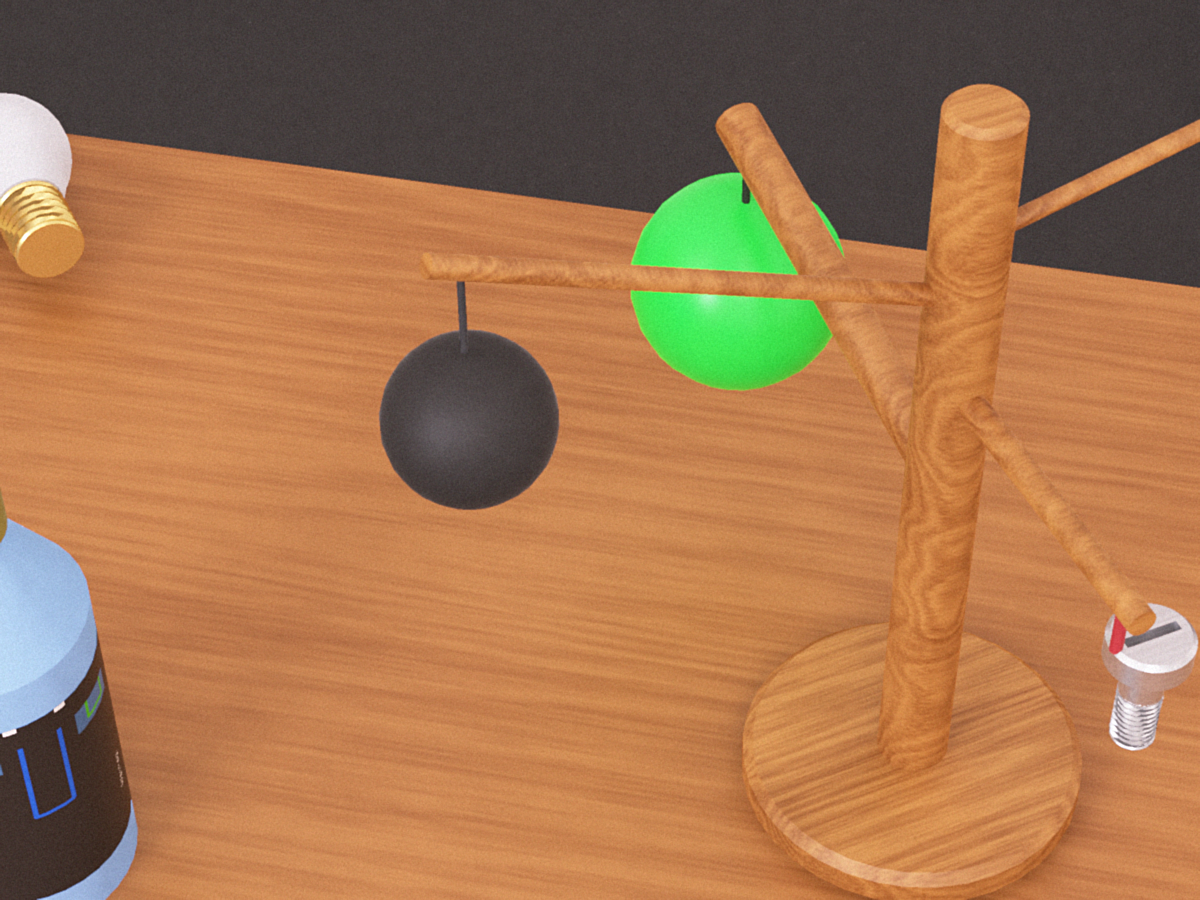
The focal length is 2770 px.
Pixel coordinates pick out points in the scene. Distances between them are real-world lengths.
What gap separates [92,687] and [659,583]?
8.28 inches

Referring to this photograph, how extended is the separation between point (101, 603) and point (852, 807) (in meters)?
0.254

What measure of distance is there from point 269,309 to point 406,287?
0.050m

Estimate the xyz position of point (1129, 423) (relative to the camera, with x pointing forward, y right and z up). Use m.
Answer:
(0.948, 0.181, 0.009)

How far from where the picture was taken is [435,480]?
644 millimetres

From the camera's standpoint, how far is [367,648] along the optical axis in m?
0.879

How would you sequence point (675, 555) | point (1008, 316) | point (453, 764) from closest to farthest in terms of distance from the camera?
point (453, 764) < point (675, 555) < point (1008, 316)

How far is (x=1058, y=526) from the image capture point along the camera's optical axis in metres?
0.686

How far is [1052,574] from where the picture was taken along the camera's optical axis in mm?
899

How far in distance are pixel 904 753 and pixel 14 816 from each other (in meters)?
0.258

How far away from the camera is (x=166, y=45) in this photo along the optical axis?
2.219 m

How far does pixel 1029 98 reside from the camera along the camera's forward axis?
2.163m

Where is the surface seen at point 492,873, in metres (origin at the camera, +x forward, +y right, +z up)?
(0.817, -0.032, -0.125)

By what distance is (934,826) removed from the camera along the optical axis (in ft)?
2.659

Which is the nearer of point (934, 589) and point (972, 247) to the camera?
point (972, 247)

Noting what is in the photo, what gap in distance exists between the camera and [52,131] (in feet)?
3.292

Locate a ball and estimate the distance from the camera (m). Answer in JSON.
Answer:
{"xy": [719, 323], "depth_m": 0.824}
